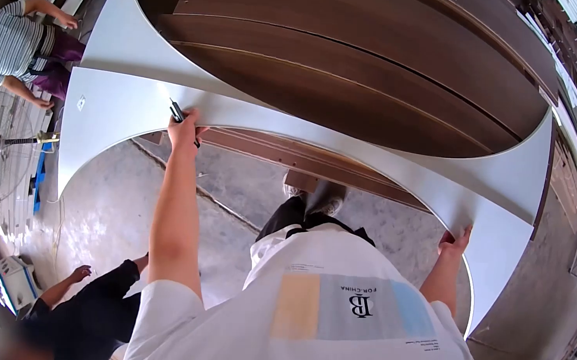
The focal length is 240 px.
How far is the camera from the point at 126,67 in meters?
0.553

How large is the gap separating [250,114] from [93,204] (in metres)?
1.927

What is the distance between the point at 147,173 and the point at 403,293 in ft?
5.553

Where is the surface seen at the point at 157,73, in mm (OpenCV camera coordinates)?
(-365, -301, 551)

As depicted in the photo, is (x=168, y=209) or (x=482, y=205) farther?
(x=482, y=205)

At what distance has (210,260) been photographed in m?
1.548

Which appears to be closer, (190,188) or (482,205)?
(190,188)

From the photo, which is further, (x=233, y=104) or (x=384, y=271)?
(x=233, y=104)

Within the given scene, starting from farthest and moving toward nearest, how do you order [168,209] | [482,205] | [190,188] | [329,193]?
[329,193] → [482,205] → [190,188] → [168,209]

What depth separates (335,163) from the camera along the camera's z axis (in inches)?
25.33

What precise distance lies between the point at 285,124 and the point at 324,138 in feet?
0.336

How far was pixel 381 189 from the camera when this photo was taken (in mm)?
652

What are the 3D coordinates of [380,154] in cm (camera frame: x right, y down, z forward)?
(23.3, -6.2, 57.1)

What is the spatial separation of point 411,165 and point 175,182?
573 millimetres

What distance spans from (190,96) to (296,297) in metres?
0.536

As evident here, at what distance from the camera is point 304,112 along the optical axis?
565mm

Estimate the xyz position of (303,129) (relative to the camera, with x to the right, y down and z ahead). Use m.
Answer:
(0.038, -0.123, 0.579)

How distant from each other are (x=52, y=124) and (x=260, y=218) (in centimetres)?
222.9

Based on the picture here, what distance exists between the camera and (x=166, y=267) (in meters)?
0.325

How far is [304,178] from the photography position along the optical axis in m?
0.793

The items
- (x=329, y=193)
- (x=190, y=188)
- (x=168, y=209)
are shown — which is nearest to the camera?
(x=168, y=209)

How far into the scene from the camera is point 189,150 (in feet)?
1.708

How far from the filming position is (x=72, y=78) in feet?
1.867
